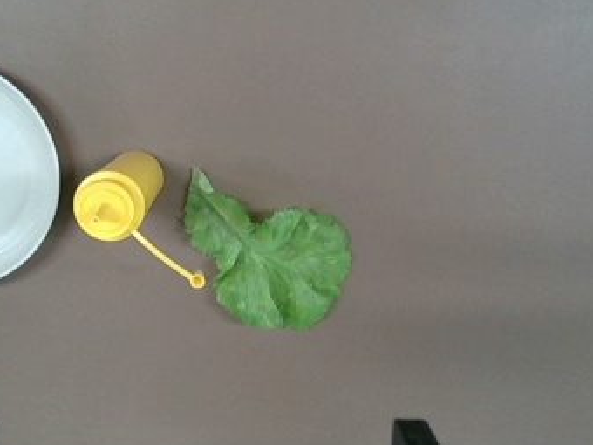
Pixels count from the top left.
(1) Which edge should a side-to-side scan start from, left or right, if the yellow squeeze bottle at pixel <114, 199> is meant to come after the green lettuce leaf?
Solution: right
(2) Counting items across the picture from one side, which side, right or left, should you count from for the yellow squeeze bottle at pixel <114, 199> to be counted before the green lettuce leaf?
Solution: left
